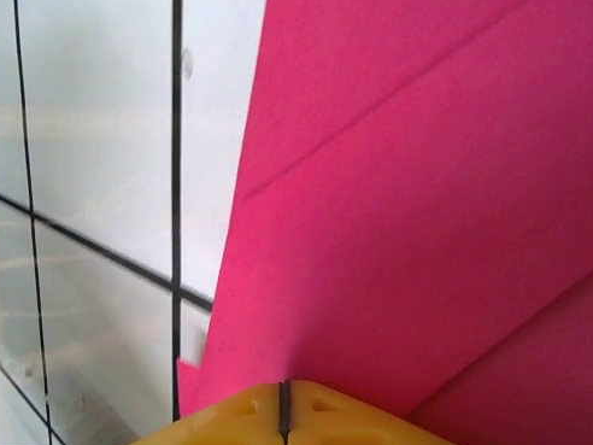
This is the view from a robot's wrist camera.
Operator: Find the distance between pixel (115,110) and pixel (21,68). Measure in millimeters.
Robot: 71 mm
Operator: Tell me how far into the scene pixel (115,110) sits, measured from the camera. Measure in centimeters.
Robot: 13.1 cm
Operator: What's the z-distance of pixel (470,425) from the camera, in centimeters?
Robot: 7.2 cm
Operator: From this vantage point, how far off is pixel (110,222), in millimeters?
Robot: 142 mm
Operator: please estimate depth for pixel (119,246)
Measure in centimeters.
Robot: 14.0 cm
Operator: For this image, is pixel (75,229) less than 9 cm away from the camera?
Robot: no
